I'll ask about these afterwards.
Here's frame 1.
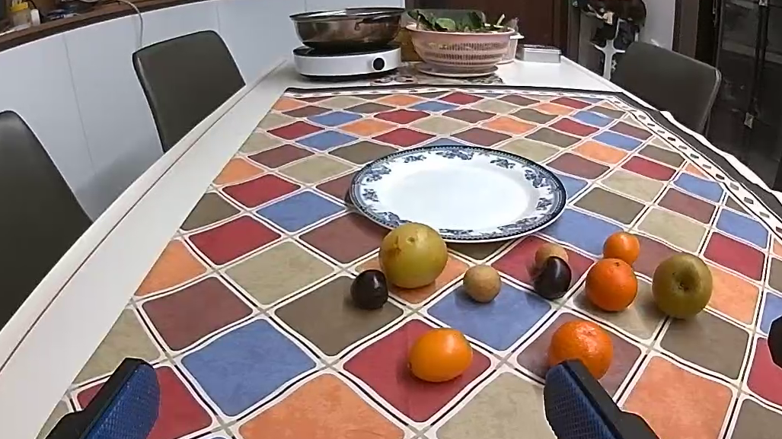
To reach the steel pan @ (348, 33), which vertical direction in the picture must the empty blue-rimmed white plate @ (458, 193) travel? up
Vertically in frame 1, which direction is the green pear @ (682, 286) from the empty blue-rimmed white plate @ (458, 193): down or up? down
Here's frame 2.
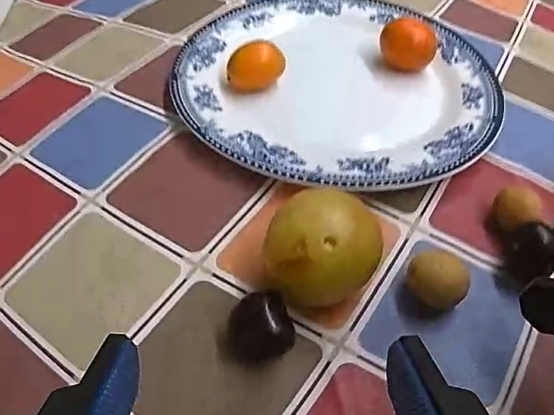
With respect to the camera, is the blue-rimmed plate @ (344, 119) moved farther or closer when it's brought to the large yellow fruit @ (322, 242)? closer
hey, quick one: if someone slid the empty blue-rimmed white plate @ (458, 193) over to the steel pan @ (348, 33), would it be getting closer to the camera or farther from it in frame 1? farther
